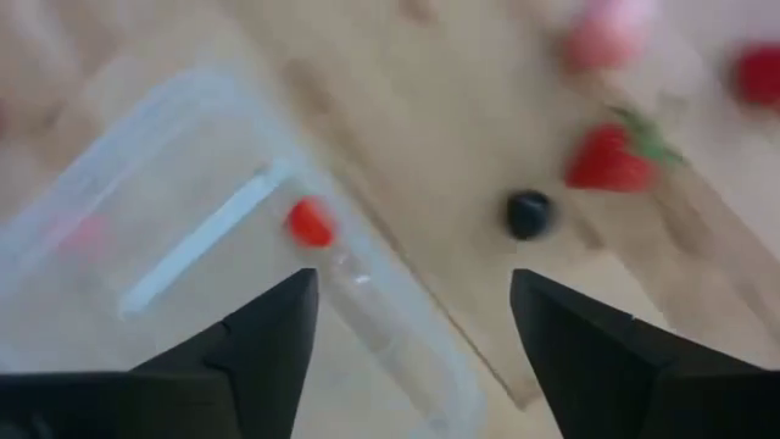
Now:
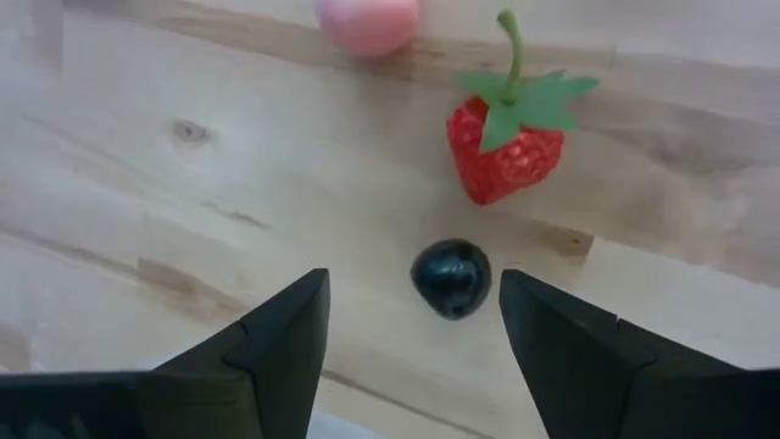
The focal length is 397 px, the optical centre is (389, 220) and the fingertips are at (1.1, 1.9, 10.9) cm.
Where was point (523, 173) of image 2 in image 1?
[625, 179]
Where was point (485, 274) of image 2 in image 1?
[548, 224]
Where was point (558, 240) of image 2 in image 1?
[589, 237]
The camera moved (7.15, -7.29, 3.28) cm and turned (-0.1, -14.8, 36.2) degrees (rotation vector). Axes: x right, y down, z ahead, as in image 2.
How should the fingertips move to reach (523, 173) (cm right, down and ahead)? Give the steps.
In image 1: (625, 179)
Lens distortion: small
Without the rotation = (625, 179) rotated by (0.1, 14.8, -36.2) degrees = (693, -23)
Shift in y = -23 − 173 = -196 px
Pixels from centre = -23 − 220 = -243 px
Depth = (focal length × move down − pixels from centre × move ahead) / shift = (397 × (-7.29) − (-243) × 3.28) / (-196) = (-2894.13 − (-797.04)) / (-196) = -2097.09 / (-196) = 10.7 cm
Right of the camera = (x − centre x) × depth / focal length = (523 − 389) × 10.7 / 397 = 3.6 cm
Down from the camera = (y − centre y) × depth / focal length = (173 − 220) × 10.7 / 397 = -1.3 cm
Offset = (right, down, depth) − fingertips = (3.6, -1.3, 10.7) − (1.1, 1.9, 10.9) = (2.5, -3.2, -0.2) cm
If I closed now, would that point be between the fingertips? no
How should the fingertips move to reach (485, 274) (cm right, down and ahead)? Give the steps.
In image 1: (548, 224)
Lens distortion: small
Without the rotation = (548, 224) rotated by (0.1, 14.8, -36.2) degrees = (642, 81)
Shift in y = 81 − 274 = -193 px
Pixels from centre = 81 − 220 = -139 px
Depth = (focal length × move down − pixels from centre × move ahead) / shift = (397 × (-7.29) − (-139) × 3.28) / (-193) = (-2894.13 − (-455.92)) / (-193) = -2438.21 / (-193) = 12.6 cm
Right of the camera = (x − centre x) × depth / focal length = (485 − 389) × 12.6 / 397 = 3.0 cm
Down from the camera = (y − centre y) × depth / focal length = (274 − 220) × 12.6 / 397 = 1.7 cm
Offset = (right, down, depth) − fingertips = (3.0, 1.7, 12.6) − (1.1, 1.9, 10.9) = (1.9, -0.2, 1.7) cm
If I closed now, would that point be between the fingertips? no
